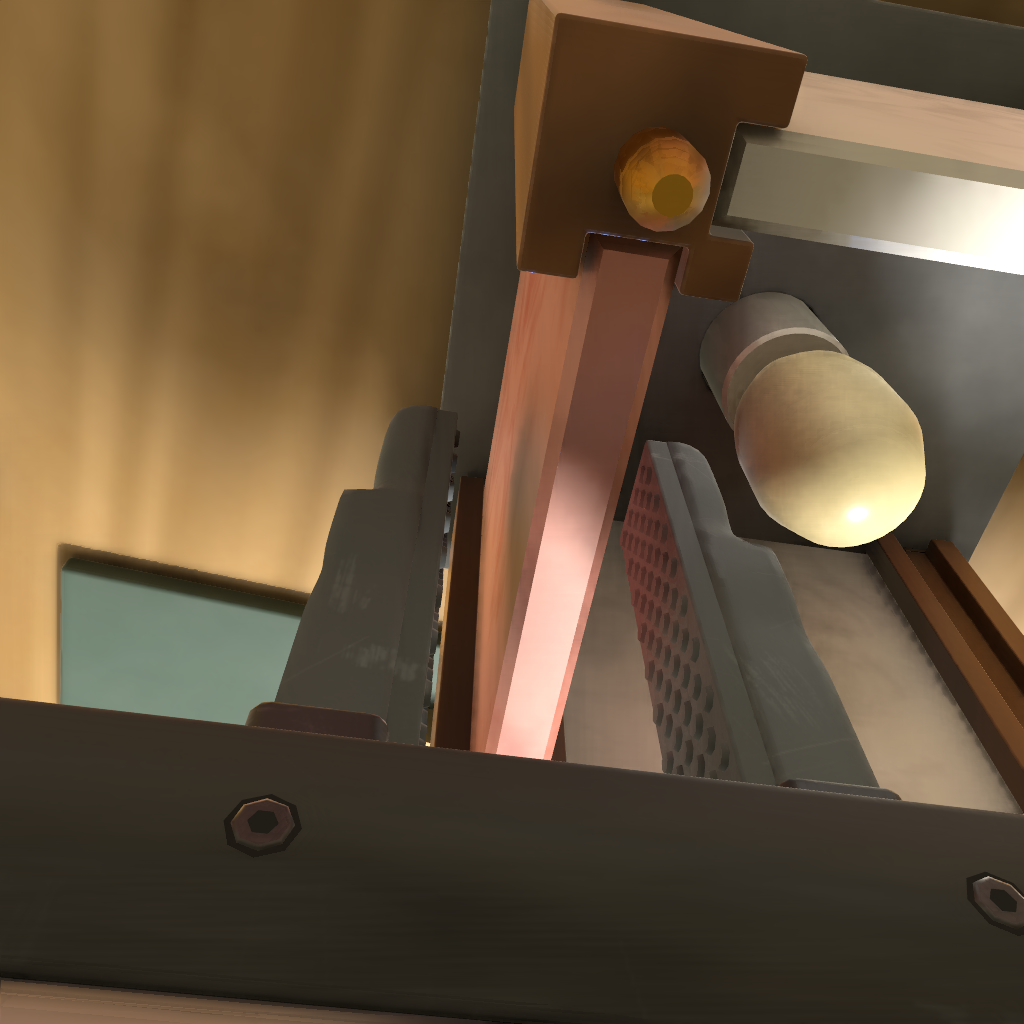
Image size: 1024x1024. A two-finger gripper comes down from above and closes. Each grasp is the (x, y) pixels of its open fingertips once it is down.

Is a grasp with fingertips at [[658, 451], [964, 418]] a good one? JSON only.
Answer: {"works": true}

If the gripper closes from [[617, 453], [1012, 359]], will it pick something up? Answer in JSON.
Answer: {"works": true}

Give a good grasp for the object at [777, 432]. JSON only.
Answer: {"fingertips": [[695, 492], [937, 345]]}

